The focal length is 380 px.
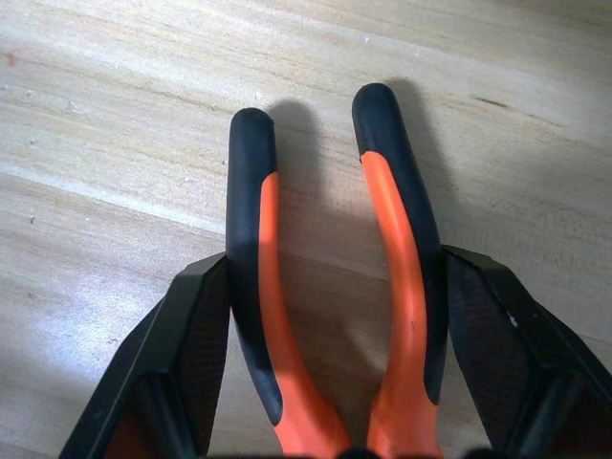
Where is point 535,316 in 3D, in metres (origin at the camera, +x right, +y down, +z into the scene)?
(0.043, 0.016, 0.067)

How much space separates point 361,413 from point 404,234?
53 millimetres

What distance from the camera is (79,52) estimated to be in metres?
0.117

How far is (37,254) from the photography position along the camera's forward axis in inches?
4.39

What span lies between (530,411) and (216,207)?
0.091m

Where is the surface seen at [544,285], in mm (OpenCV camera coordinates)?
(72, 16, 110)

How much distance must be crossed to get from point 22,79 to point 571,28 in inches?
6.89

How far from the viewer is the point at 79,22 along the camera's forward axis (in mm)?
117

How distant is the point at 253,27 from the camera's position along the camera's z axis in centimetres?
11.8

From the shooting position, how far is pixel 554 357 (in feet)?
0.205

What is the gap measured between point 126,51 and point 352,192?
0.278 feet

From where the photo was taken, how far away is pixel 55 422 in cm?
10.8

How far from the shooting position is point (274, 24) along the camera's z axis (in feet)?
0.386

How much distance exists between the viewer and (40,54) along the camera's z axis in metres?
0.117

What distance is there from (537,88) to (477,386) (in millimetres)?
93

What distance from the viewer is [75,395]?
108 mm

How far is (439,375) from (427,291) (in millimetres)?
20

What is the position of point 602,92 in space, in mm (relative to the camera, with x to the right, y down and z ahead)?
(93, -43, 114)
